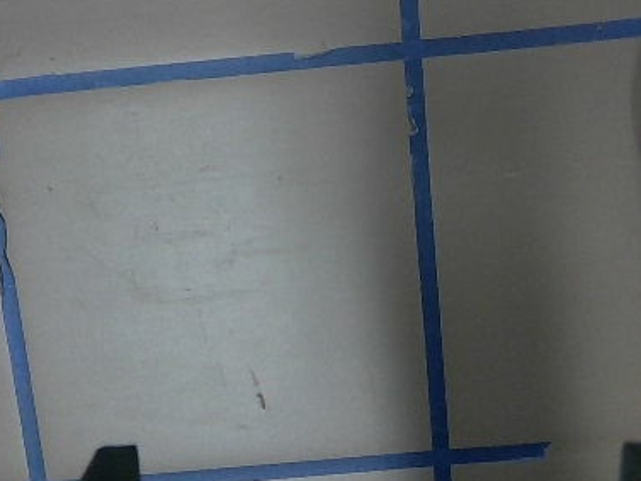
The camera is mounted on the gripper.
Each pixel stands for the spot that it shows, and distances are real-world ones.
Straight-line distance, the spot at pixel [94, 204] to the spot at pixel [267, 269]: 10.5 centimetres.
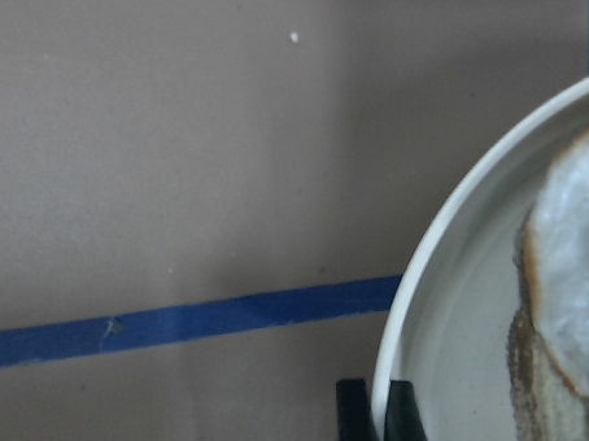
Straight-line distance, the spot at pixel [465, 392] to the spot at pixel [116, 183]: 11.2 centimetres.
